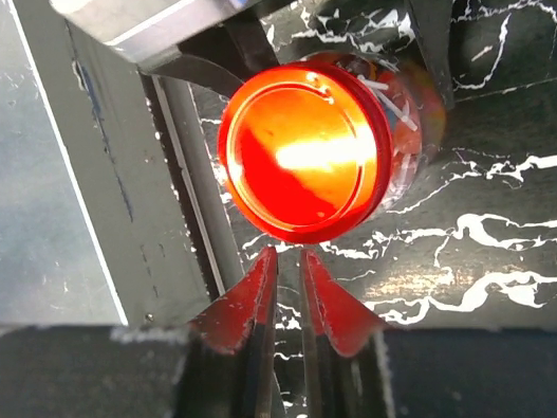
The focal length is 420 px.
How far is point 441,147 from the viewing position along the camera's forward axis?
0.790 ft

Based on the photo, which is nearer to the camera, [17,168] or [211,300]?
[211,300]

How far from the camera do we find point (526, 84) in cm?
21.1

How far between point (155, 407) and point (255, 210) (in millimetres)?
122

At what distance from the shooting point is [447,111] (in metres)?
0.229

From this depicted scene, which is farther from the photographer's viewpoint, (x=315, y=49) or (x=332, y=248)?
(x=332, y=248)

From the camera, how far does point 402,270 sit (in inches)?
10.85

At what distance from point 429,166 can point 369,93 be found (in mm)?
127

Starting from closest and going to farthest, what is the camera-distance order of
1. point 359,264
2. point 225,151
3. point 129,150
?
1. point 225,151
2. point 359,264
3. point 129,150

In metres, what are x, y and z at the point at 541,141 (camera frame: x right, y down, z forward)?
(0.142, -0.036, 0.215)

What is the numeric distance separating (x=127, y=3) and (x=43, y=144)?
0.381 meters

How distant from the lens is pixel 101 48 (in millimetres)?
342

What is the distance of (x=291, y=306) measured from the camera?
33.0cm

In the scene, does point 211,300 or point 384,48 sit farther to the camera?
point 384,48

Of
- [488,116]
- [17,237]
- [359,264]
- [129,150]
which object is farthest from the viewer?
[17,237]

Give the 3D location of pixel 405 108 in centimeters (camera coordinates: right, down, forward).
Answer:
(5.1, -4.1, 16.5)

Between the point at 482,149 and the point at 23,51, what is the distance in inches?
15.91

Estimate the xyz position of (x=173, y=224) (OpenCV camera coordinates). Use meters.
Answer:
(-0.091, 0.014, 0.364)

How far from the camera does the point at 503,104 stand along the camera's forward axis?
0.219 metres

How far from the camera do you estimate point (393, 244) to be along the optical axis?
27.4cm

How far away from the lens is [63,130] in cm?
39.3

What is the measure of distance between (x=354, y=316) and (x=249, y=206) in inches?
3.19

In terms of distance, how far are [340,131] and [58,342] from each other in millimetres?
112
